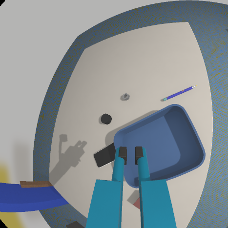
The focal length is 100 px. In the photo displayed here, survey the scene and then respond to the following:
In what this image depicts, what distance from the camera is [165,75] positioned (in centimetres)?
36.5

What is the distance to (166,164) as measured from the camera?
27.6 centimetres

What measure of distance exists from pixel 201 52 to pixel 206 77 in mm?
1342

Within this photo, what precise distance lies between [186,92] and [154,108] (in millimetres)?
136

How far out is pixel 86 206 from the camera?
392 millimetres

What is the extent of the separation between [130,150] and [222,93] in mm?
1248

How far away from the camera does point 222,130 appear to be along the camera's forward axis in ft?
2.091

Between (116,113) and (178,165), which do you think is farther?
(116,113)

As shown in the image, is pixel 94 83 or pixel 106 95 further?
pixel 94 83

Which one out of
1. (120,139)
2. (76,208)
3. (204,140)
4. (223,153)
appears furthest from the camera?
(223,153)

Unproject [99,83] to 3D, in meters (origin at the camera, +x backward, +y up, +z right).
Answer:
(-0.565, 0.170, -0.082)

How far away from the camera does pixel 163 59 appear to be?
389 millimetres

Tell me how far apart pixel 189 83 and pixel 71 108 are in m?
0.657

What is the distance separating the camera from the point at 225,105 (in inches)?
25.74

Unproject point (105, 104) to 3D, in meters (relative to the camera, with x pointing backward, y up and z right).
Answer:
(-0.491, 0.046, -0.039)

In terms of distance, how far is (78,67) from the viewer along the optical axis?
2.651ft

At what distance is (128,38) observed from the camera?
0.576m
